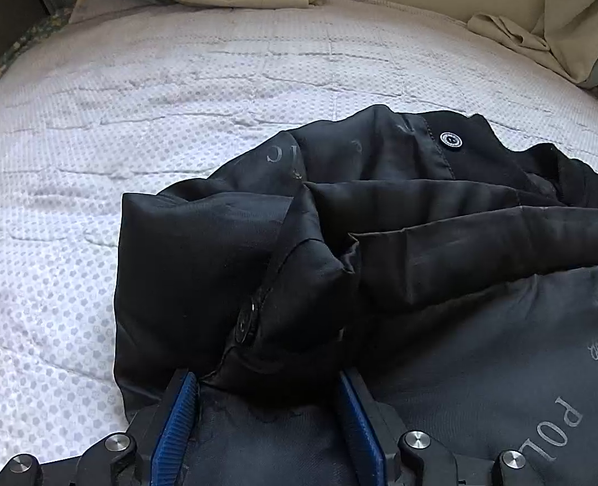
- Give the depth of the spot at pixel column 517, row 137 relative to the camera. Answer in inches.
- around 11.9 inches
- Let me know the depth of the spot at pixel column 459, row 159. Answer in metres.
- around 0.192 metres
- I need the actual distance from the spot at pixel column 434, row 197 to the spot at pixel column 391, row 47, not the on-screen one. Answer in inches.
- around 15.5 inches
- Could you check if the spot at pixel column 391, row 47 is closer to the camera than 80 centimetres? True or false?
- true
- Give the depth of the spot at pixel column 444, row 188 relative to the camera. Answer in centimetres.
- around 12.8 centimetres
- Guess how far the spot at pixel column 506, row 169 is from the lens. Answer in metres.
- around 0.193 metres
